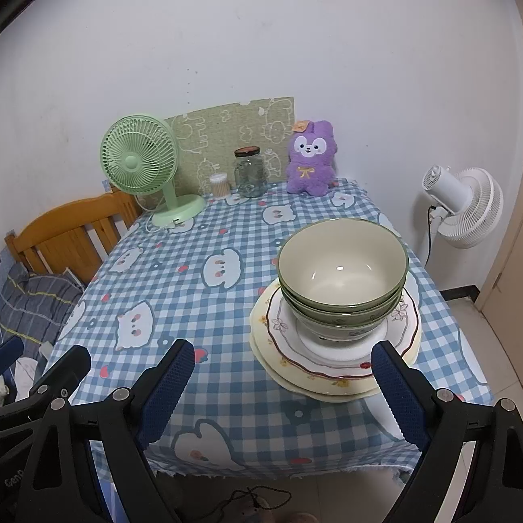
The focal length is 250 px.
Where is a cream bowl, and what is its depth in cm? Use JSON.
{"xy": [336, 264], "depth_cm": 26.5}
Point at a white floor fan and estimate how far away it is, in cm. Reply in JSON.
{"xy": [468, 198], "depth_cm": 57.7}
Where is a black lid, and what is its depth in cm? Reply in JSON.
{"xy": [247, 151], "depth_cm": 59.8}
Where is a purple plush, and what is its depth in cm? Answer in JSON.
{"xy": [311, 149], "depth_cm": 59.9}
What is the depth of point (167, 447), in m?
0.210
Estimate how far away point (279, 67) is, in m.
0.511
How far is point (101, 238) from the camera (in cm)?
77.8
